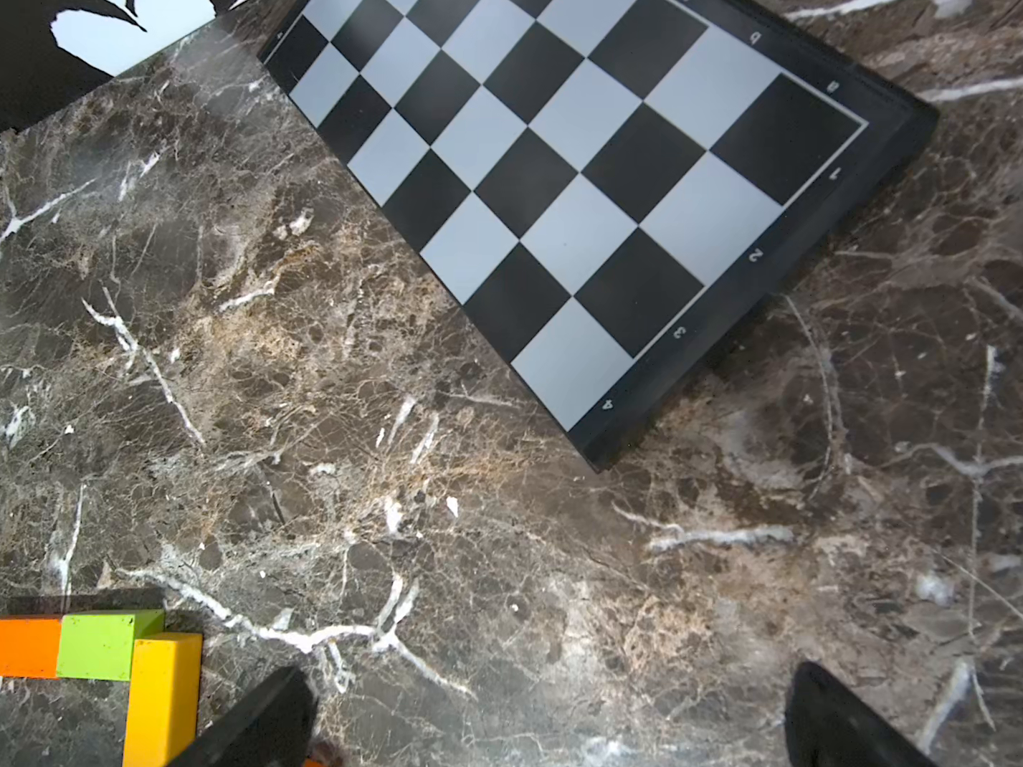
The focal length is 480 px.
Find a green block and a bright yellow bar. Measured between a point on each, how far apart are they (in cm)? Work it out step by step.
Green block: at (99, 638), depth ≈ 25.0 cm
Bright yellow bar: at (166, 661), depth ≈ 23.2 cm
Difference in the image plane ≈ 5.0 cm
Depth difference = 25.0 − 23.2 = 1.8 cm
Total distance = √(difference in the image plane² + depth difference²) = √(5.0² + 1.8²) = 5.3 cm
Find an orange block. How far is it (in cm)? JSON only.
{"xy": [13, 646], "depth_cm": 27.4}
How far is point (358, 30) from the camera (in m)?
0.235
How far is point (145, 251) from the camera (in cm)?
31.6
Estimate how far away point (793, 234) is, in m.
0.150
